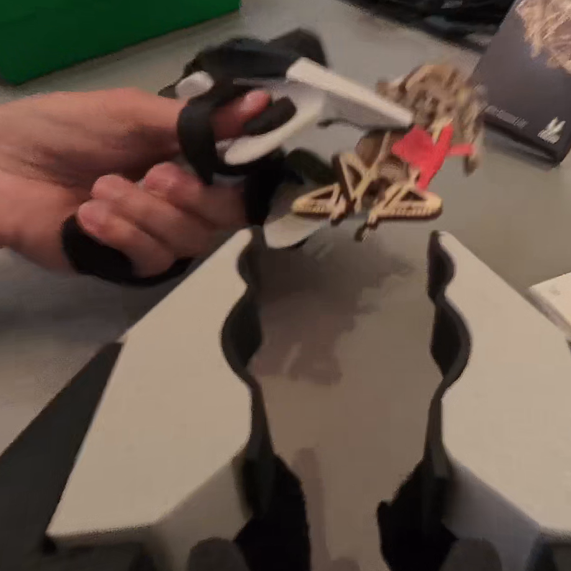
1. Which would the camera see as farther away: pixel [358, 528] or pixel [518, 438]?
pixel [358, 528]
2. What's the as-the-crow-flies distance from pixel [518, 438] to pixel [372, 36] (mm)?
546 mm
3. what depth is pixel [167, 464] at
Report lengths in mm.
73 mm
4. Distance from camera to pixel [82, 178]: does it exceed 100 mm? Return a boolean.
true
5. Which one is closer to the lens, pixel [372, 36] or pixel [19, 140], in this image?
pixel [19, 140]
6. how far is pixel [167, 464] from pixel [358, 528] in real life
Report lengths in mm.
163 mm
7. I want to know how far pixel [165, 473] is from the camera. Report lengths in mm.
72 mm
